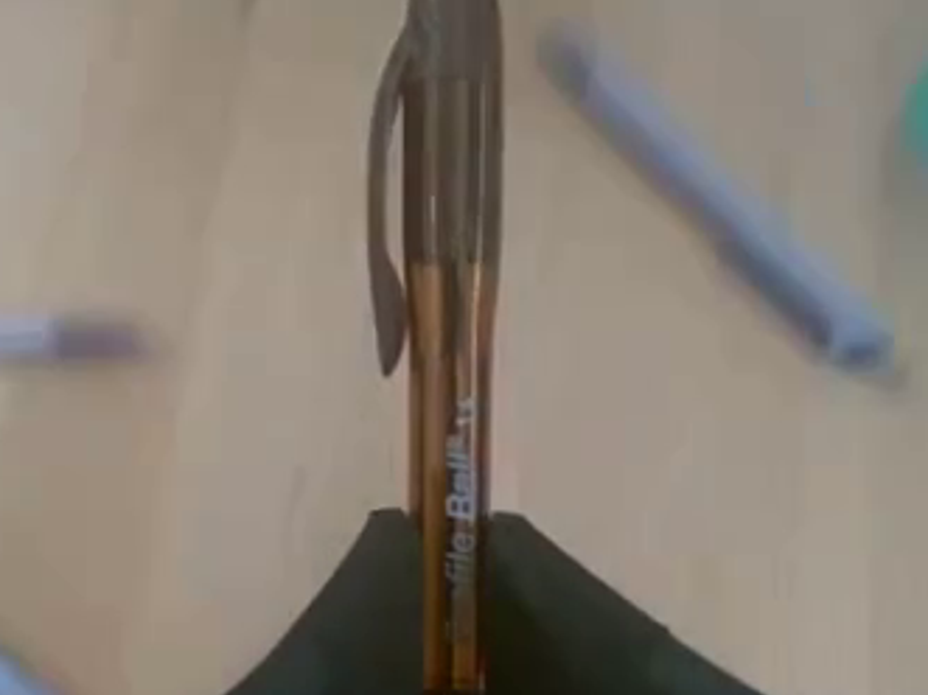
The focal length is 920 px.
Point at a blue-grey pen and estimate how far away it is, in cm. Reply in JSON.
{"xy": [789, 276], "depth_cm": 24.7}
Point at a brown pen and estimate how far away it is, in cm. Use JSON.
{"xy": [441, 82], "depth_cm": 8.8}
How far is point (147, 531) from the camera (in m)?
0.238
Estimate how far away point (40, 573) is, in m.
0.235
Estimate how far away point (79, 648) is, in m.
0.230
